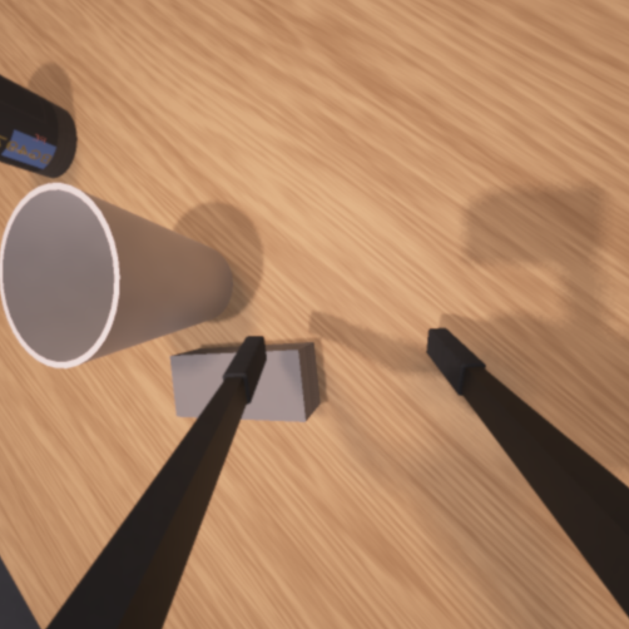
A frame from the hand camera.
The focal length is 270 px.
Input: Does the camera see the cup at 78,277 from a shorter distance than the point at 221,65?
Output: yes
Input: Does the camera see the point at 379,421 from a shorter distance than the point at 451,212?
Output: no
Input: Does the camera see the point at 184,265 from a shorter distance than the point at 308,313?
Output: yes
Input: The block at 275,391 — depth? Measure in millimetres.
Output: 178 mm
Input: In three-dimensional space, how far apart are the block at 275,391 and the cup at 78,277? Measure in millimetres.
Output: 147 mm
